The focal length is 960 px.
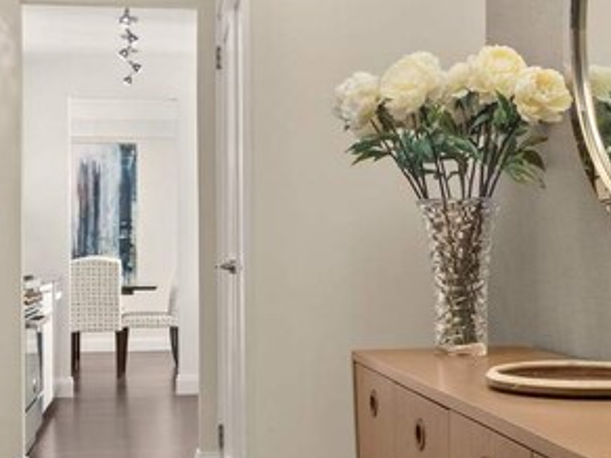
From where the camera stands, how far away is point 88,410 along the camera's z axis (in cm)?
603

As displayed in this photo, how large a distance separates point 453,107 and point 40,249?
6549mm

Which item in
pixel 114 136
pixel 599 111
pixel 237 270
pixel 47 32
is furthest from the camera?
pixel 114 136

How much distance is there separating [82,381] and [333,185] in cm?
507

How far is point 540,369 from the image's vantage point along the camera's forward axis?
1729 millimetres

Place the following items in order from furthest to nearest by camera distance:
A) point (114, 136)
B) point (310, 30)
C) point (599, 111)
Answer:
1. point (114, 136)
2. point (310, 30)
3. point (599, 111)

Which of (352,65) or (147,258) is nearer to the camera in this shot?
(352,65)

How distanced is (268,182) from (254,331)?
1.41 feet

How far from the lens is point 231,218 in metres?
3.72

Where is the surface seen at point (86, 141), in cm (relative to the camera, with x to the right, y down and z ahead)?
(-212, -85, 935)

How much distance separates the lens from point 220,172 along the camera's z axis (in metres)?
4.18

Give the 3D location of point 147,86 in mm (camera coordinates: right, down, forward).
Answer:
(-1384, -1248, 8450)

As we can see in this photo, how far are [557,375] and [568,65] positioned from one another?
2.29ft

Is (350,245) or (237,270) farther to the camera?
(237,270)

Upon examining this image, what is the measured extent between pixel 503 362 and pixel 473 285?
196 mm

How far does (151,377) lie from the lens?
744 centimetres

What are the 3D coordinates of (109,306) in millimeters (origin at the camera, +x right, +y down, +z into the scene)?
(-1673, 662, 8249)

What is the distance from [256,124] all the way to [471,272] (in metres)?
0.94

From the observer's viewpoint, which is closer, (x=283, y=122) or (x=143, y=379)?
(x=283, y=122)

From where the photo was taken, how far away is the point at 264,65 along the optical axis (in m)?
2.73

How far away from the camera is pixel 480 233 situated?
6.69 ft

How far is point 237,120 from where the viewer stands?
11.3ft

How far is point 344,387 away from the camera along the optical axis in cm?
269
